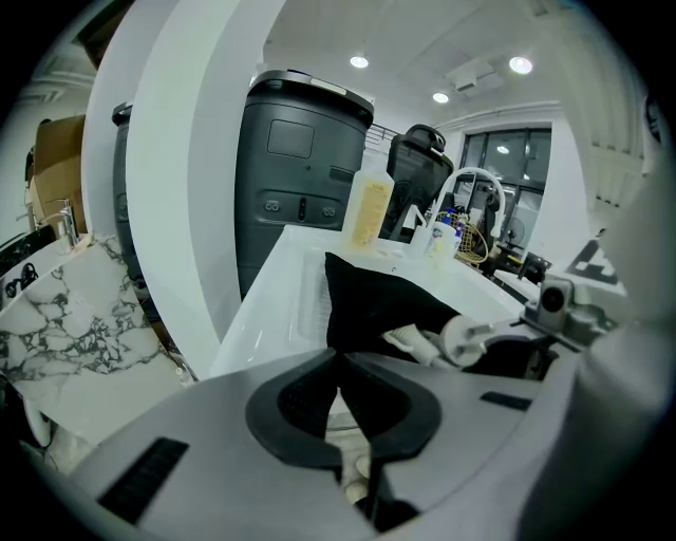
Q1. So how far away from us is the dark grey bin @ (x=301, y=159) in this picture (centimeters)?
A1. 51 centimeters

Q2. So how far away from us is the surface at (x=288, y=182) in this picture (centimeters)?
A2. 53 centimeters

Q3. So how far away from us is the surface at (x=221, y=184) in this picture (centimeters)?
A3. 35 centimeters

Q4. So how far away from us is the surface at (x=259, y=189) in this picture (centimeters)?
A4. 51 centimeters

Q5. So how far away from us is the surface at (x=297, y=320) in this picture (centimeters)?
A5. 19 centimeters

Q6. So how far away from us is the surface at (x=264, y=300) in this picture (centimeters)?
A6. 19 centimeters

